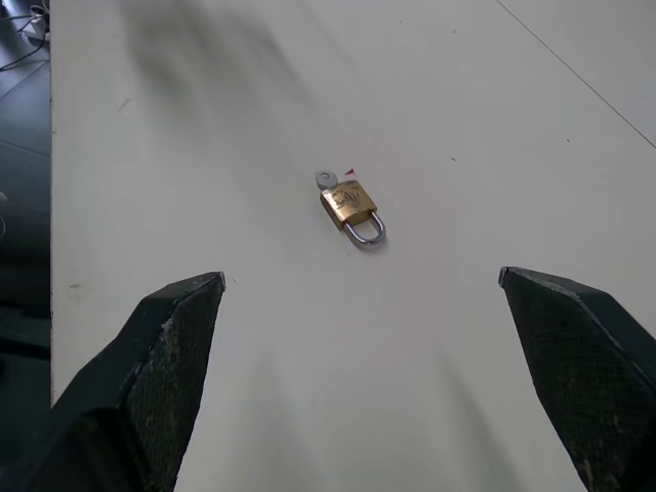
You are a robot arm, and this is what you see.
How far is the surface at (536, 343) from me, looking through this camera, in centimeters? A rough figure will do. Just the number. 9
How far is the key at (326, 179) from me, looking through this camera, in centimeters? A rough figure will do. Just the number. 24
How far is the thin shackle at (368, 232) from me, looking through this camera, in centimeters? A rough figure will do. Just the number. 22
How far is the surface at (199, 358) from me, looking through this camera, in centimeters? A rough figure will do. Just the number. 8
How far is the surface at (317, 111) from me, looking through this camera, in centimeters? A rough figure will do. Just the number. 27
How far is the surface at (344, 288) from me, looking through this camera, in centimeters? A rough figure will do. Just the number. 20
